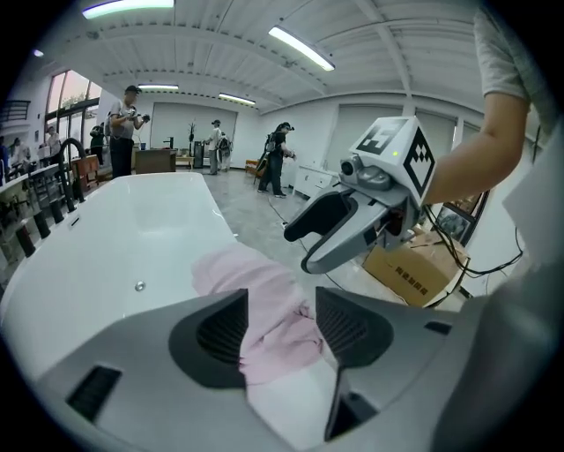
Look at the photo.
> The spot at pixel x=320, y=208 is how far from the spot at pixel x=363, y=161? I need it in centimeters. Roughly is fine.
8 cm
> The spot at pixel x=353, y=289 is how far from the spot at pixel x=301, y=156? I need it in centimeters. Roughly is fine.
363 cm
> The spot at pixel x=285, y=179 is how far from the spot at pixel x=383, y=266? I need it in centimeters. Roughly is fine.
371 cm
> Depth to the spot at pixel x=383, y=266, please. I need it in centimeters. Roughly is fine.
103 cm
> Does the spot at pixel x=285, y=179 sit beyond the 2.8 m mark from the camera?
yes
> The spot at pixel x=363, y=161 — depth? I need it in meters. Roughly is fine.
0.13 m
